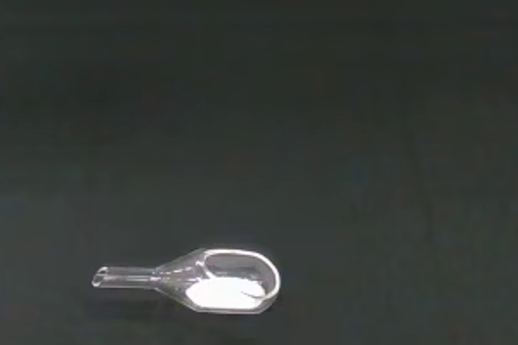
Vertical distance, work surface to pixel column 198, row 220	0 mm
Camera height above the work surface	498 mm
